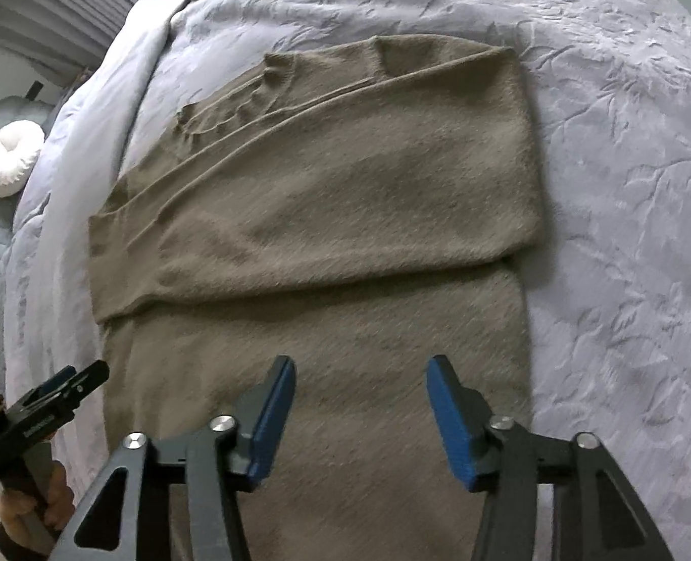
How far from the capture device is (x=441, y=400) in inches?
3.71

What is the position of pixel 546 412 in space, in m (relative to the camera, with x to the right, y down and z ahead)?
(0.105, 0.070, 0.129)

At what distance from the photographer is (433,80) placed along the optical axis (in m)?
0.184

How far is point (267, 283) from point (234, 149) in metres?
0.137

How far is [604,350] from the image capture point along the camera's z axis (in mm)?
121

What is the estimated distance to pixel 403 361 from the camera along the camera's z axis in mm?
163

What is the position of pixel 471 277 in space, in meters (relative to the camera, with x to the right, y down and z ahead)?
(0.068, -0.002, 0.160)

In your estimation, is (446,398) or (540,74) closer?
(446,398)

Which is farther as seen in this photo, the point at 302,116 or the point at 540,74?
the point at 302,116

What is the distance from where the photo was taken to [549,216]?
149mm

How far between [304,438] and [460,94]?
24.8 centimetres

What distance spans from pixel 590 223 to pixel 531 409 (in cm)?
11.1

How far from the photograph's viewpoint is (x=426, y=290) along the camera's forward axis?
16.8 centimetres

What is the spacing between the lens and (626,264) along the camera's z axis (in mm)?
122

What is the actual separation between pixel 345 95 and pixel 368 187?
0.084 m

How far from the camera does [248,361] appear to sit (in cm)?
20.1

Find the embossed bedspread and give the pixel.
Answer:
(645, 192)

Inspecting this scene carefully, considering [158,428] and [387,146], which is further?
[158,428]
